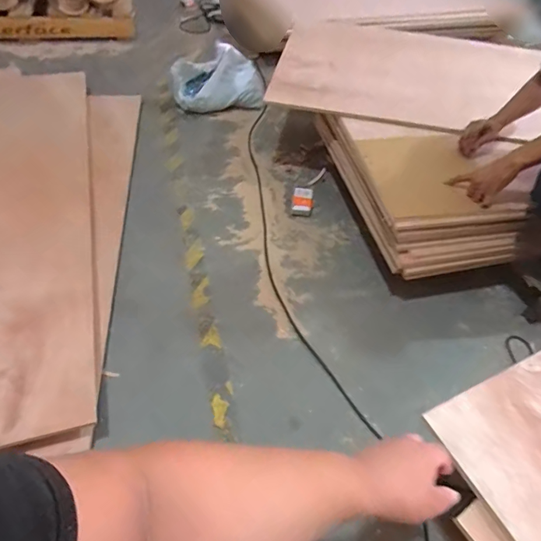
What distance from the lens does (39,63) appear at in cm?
205.0

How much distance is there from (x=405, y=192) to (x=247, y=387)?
2.270 feet

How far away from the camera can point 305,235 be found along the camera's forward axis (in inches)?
53.81

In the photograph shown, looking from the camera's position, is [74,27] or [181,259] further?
[74,27]

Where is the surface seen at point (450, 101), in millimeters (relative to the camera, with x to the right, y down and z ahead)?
(668, -627, 1518)

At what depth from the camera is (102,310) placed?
1065 millimetres

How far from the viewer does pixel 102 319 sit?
1.05 metres

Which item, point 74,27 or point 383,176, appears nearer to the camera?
point 383,176

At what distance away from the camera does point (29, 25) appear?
2005mm

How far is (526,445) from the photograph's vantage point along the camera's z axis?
603 mm

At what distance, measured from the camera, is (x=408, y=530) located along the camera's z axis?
0.82m

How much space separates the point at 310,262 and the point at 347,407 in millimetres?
480

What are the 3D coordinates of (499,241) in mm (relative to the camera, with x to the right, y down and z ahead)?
(628, -81, 1118)

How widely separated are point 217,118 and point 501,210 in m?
1.19

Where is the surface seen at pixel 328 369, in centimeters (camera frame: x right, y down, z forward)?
(14.8, 25.3, 104.1)

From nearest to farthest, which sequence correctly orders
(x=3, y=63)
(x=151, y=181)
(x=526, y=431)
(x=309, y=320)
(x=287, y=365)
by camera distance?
(x=526, y=431)
(x=287, y=365)
(x=309, y=320)
(x=151, y=181)
(x=3, y=63)

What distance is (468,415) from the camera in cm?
61.6

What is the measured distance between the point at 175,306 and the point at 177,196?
1.552ft

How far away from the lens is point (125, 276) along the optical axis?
1.18 metres

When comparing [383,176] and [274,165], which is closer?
[383,176]

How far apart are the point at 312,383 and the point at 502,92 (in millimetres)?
1287

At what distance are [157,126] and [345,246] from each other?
98.0 centimetres

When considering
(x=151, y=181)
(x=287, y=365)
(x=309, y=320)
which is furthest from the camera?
(x=151, y=181)
